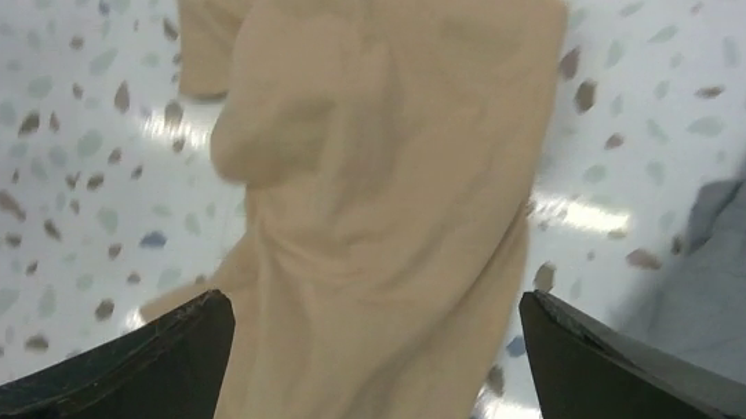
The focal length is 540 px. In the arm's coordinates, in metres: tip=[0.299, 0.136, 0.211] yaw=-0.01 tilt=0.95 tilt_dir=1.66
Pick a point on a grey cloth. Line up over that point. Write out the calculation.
Grey cloth: pixel (731, 312)
Where the gripper would land: (417, 283)
Offset right in the picture ≈ 0.175 m
Offset up in the picture ≈ -0.015 m
Picture right, in the arm's axes = (cos(yaw), sin(yaw)) = (cos(-0.01), sin(-0.01)) = (1.000, -0.010)
Picture up, in the arm's axes = (-sin(yaw), cos(yaw)) = (0.010, 1.000)
Move = offset right · picture right + offset up · picture up = 0.175 · (1.000, -0.010) + (-0.015) · (0.010, 1.000) = (0.175, -0.017) m
New position = tip + move = (0.299, 0.136) + (0.175, -0.017) = (0.474, 0.119) m
Distance to move = √(0.175² + (-0.017)²) = 0.176 m
Lined up before moving (within 0.02 m)? 0.176 ≥ 0.02, so no
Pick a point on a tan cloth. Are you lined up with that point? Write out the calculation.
Tan cloth: pixel (385, 61)
Where the gripper would land: (417, 283)
Offset right in the picture ≈ -0.015 m
Offset up in the picture ≈ 0.123 m
Picture right, in the arm's axes = (cos(yaw), sin(yaw)) = (cos(-0.01), sin(-0.01)) = (1.000, -0.010)
Picture up, in the arm's axes = (-sin(yaw), cos(yaw)) = (0.010, 1.000)
Move = offset right · picture right + offset up · picture up = -0.015 · (1.000, -0.010) + 0.123 · (0.010, 1.000) = (-0.014, 0.123) m
New position = tip + move = (0.299, 0.136) + (-0.014, 0.123) = (0.285, 0.259) m
Distance to move = √((-0.014)² + 0.123²) = 0.124 m
Lined up (within 0.02 m)? 0.124 ≥ 0.02, so no
